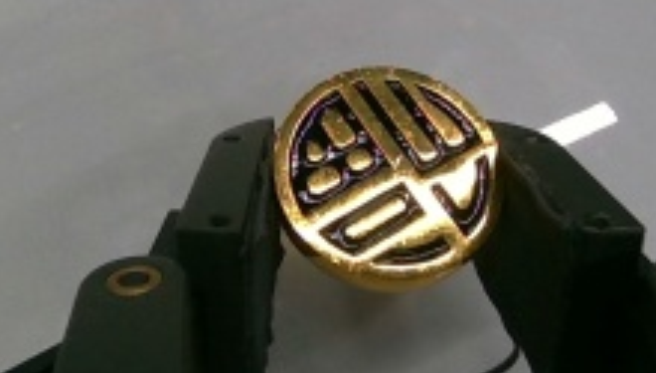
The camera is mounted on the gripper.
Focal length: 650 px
The scene depth at the point at (46,99) is 130 mm.
The point at (240,320) and the point at (147,204) are 57 mm apart.
The point at (147,204) sits 124 mm from the camera.
In the depth comparison of the point at (648,31) and the point at (463,273), the closer one is the point at (463,273).
The range from the camera to the point at (615,99) is 140 mm.
As the crow flies, the point at (648,31) to the point at (615,99) is 22 mm.
